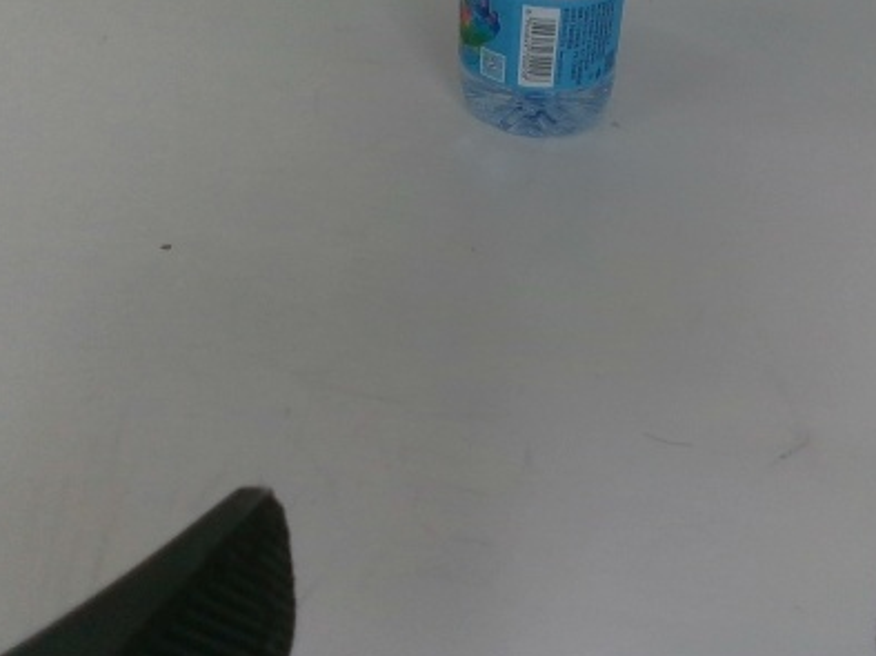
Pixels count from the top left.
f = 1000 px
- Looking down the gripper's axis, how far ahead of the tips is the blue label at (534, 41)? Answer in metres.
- Approximately 0.279 m.
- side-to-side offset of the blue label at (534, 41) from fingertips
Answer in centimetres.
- Left by 1.1 cm.
